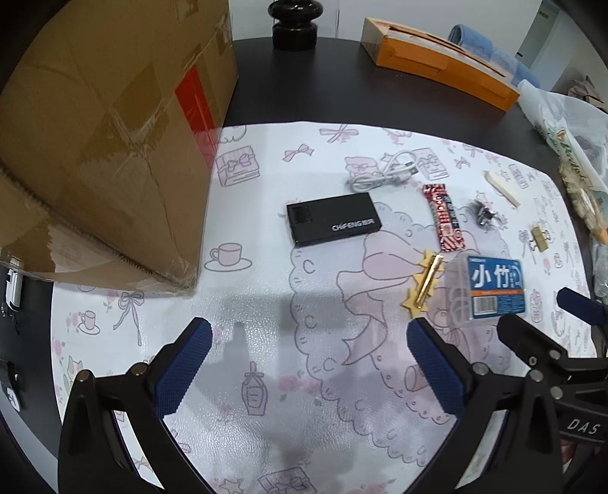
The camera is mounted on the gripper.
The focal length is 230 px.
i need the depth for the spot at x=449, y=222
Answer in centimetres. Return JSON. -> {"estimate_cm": 17.0}
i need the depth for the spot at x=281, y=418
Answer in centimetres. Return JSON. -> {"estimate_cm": 12.3}
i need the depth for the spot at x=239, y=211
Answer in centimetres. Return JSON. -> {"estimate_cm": 17.1}
